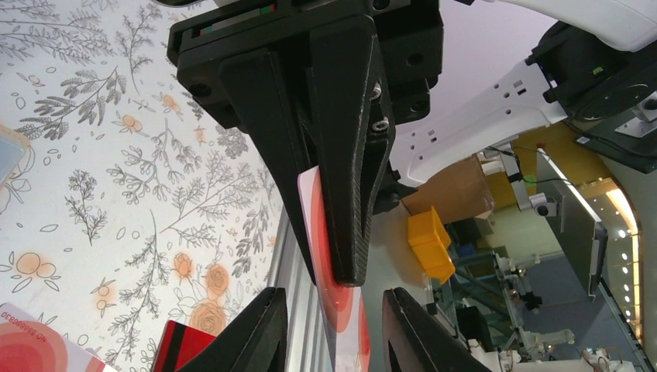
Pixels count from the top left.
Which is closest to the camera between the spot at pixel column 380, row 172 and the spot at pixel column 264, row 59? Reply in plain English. Of the two, the spot at pixel column 380, row 172 and the spot at pixel column 264, row 59, the one nearest the camera is the spot at pixel column 264, row 59.
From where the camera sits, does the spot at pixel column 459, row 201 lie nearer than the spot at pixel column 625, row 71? no
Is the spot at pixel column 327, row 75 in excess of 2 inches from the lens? yes
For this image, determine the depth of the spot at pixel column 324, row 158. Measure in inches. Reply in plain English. In this image, the depth of the spot at pixel column 324, row 158 is roughly 4.0 inches.
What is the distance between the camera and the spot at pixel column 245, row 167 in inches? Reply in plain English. The spot at pixel column 245, row 167 sits 16.2 inches from the camera.
